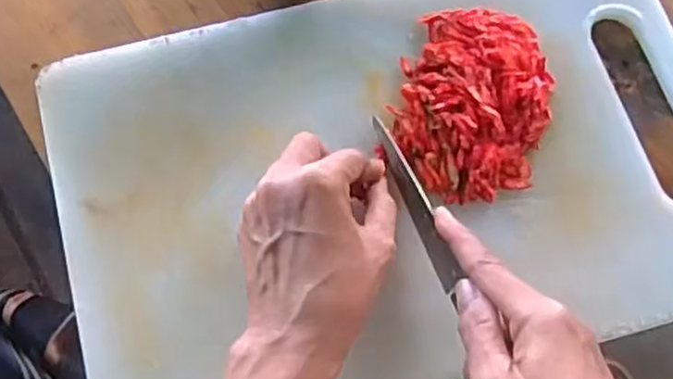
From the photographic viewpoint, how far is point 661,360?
1096 millimetres

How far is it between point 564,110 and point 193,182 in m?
0.228

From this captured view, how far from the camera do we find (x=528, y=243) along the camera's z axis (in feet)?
1.410

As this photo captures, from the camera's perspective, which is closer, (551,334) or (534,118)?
(551,334)

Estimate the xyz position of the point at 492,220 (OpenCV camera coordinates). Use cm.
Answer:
(8.9, 1.7, 43.3)

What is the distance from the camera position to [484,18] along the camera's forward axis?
18.27 inches

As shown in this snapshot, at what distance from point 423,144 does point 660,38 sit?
0.175 m

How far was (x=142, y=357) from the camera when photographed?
39.5cm

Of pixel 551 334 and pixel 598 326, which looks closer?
pixel 551 334

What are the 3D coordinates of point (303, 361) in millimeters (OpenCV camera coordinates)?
(-16, 78, 336)

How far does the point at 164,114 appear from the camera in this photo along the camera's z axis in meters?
0.431

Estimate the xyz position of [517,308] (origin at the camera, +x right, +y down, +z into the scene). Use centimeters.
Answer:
(8.3, 5.5, 35.2)

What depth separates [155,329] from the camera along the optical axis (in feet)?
1.317

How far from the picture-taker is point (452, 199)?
0.433 metres

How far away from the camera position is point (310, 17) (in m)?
0.465

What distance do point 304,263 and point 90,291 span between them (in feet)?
0.439

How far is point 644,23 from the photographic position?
0.483 meters

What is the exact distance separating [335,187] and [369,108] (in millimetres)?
112

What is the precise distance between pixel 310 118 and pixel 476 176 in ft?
0.343

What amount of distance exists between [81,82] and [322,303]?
0.207m
